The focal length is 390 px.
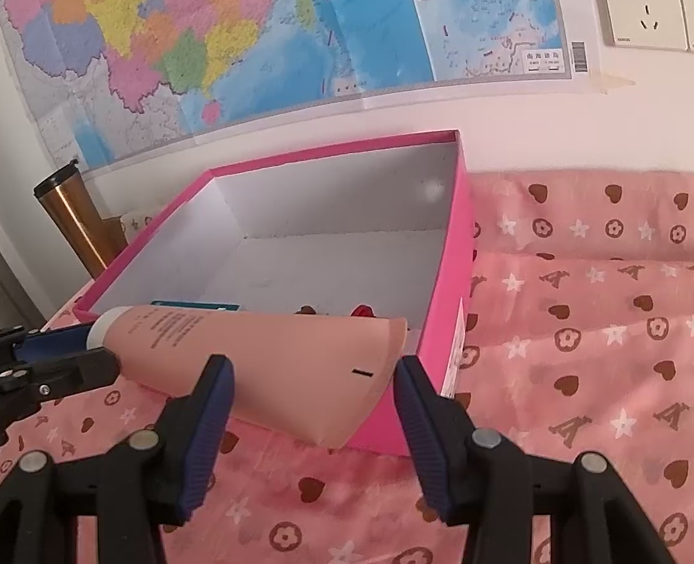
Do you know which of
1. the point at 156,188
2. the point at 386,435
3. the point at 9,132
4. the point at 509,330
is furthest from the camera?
the point at 9,132

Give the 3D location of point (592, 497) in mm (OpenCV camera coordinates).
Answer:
(49, 42, 56)

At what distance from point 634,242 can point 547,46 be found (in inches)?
7.96

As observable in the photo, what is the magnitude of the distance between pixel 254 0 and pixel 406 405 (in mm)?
402

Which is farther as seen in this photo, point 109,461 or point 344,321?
point 344,321

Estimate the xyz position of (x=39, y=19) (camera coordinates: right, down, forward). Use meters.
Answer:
(-0.519, -0.455, 0.389)

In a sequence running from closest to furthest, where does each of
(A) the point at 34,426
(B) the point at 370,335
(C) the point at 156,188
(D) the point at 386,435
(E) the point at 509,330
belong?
(B) the point at 370,335 < (D) the point at 386,435 < (E) the point at 509,330 < (A) the point at 34,426 < (C) the point at 156,188

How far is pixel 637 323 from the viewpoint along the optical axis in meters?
0.229

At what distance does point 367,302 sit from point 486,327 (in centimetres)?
10.6

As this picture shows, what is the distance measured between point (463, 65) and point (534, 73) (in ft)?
0.220

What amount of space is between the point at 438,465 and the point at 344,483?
16.8cm

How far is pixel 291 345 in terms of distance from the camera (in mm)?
127

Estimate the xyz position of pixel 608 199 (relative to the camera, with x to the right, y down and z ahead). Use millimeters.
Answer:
(249, -74, 300)

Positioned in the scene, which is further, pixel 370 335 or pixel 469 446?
pixel 370 335

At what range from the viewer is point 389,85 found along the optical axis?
34.1 centimetres

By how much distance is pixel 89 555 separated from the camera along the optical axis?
0.187m

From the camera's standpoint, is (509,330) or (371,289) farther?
(371,289)

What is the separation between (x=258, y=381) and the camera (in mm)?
124

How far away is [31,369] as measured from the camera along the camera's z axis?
0.125m

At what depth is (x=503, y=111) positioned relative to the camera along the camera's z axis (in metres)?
0.318

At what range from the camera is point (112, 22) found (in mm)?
373

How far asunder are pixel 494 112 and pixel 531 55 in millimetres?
70

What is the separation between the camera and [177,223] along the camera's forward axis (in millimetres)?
385
